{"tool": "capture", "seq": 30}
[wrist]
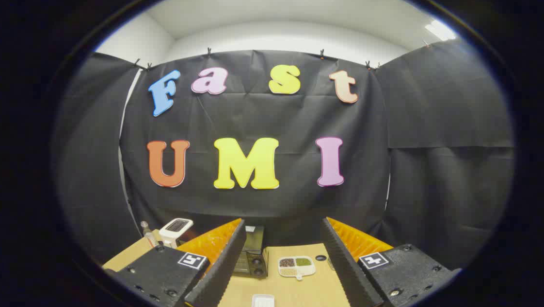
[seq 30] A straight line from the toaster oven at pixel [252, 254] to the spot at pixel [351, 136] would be 839 mm long.
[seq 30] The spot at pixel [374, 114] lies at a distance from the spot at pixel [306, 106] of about 459 mm.
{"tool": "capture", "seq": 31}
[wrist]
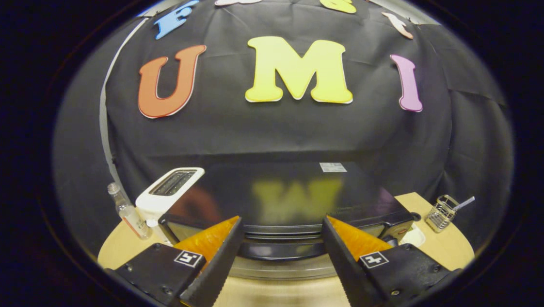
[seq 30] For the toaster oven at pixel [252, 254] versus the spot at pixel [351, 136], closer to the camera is the toaster oven at pixel [252, 254].
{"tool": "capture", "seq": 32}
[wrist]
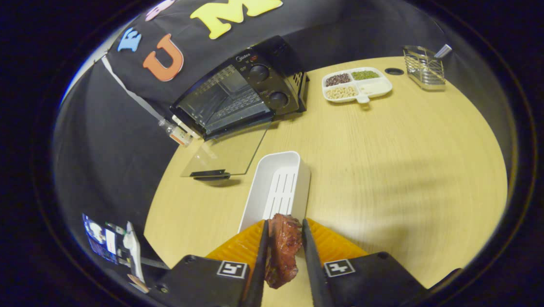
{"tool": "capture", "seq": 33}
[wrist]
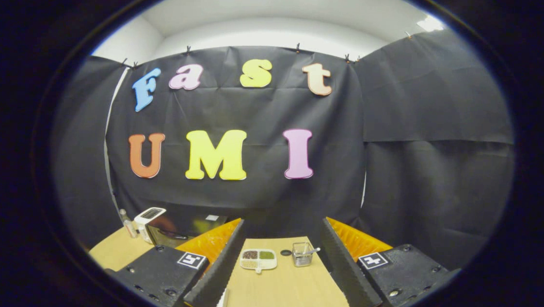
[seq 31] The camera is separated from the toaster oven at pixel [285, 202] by 198 mm.
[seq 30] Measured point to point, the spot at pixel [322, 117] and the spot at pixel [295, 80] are 319 mm apart.
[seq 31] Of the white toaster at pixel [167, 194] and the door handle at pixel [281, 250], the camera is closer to the door handle.
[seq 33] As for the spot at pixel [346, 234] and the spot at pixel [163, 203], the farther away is the spot at pixel [163, 203].
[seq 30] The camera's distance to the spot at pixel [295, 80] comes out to 865 mm.
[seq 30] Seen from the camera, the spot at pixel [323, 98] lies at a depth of 865 mm.
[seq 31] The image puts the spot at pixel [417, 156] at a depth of 486 mm.
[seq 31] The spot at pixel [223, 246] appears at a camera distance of 89 mm.
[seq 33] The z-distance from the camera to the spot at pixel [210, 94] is 837 mm.
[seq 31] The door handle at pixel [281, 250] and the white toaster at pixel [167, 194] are 281 mm apart.
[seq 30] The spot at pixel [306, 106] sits 867 mm from the camera.
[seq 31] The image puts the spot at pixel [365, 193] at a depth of 195 mm.
